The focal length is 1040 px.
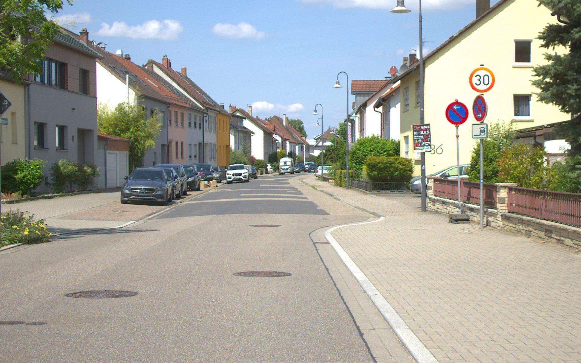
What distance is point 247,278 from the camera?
14063mm

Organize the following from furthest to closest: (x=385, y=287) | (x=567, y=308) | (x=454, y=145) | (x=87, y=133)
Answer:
(x=87, y=133) → (x=454, y=145) → (x=385, y=287) → (x=567, y=308)

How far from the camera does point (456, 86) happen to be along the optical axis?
172ft

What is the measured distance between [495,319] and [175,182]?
32.0 m

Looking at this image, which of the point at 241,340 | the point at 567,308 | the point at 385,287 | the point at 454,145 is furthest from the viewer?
the point at 454,145

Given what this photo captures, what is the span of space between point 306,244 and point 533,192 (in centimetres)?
478

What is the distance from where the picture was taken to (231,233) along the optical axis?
22951mm

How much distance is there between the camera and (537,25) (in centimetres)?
5242

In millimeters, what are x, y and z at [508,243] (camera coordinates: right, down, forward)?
(4003, 1188, 18893)

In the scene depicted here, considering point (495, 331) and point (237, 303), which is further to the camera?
point (237, 303)

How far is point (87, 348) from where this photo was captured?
344 inches

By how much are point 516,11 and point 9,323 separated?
4580 centimetres

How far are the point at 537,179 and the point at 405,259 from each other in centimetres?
848

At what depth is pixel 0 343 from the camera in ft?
29.2

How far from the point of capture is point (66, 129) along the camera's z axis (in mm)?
53571

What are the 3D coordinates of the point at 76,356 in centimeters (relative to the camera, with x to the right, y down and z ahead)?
(-168, 141, 821)

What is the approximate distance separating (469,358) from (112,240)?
14412 millimetres

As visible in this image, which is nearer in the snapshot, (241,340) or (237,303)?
(241,340)

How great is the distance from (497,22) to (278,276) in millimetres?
40633

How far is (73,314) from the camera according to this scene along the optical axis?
10.6 m

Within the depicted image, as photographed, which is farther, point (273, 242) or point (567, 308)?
point (273, 242)

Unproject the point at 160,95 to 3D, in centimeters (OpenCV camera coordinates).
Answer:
(-948, -605, 7672)

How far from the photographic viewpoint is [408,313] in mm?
10765
